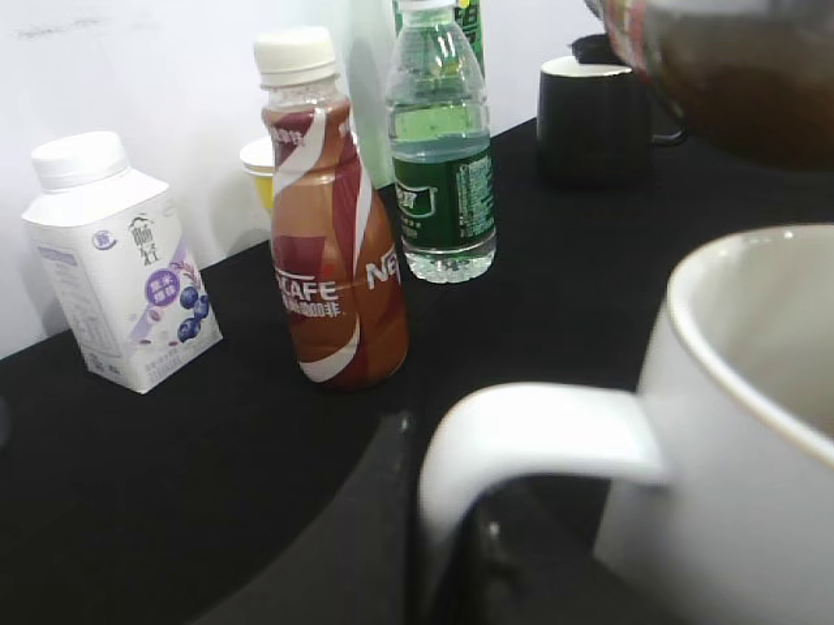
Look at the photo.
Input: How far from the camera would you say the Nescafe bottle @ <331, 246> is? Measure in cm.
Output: Approximately 27.3 cm
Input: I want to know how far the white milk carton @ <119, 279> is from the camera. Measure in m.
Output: Approximately 0.307 m
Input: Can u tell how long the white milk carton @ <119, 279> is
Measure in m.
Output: Approximately 0.126 m
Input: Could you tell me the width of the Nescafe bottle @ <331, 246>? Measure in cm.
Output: Approximately 4.8 cm
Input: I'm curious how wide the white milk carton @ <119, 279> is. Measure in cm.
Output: Approximately 7.0 cm
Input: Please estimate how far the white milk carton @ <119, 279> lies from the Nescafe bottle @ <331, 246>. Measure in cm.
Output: Approximately 11.1 cm
